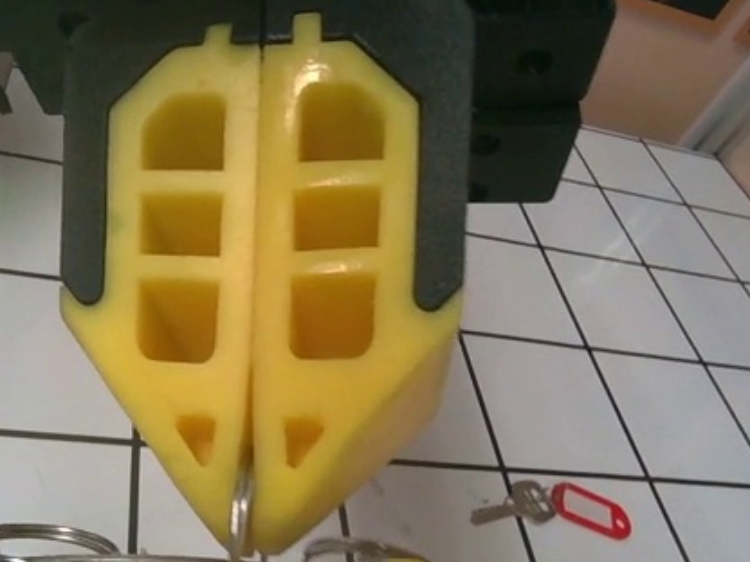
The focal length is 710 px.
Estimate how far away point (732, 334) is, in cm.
54.4
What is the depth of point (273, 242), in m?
0.09
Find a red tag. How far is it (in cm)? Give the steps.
Location: (621, 525)
Edges: (552, 493), (632, 530)
Size in the image = √((632 - 552)² + (530 - 493)²) = 88 px
Physical size ≈ 4.9 cm
Distance = focal length × physical size / size in the image = 710 × 4.9 / 88 = 39.5 cm
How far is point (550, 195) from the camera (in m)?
0.14
